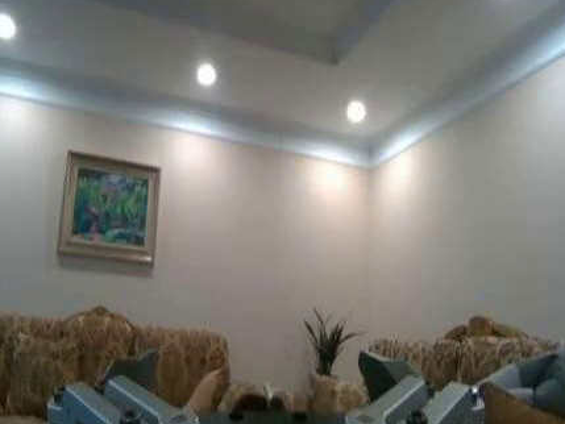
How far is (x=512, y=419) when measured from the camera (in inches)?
62.21

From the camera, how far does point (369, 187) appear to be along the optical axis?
4590 mm

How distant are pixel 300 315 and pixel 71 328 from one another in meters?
2.026

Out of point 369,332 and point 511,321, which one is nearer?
point 511,321

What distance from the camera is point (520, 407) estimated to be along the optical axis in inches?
63.28

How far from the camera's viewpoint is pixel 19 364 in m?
2.667

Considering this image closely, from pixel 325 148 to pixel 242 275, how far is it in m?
1.344

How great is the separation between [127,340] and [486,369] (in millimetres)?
2400

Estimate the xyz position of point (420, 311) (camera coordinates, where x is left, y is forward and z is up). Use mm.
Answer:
(-1130, 3658, -618)

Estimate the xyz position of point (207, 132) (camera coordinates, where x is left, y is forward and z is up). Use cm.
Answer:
(71.4, 396.7, 56.3)

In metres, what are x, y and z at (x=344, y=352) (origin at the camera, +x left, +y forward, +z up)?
(-0.578, 4.147, -1.006)

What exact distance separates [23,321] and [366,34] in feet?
9.544

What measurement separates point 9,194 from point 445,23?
339.5 cm

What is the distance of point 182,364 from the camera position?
3.225m

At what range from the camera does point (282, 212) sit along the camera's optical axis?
13.617 feet

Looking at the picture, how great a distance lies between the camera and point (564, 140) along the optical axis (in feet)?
8.949

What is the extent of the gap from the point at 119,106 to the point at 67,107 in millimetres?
429

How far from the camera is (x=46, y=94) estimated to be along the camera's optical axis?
134.67 inches

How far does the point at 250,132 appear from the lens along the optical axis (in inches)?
162.51

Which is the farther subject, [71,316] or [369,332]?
[369,332]
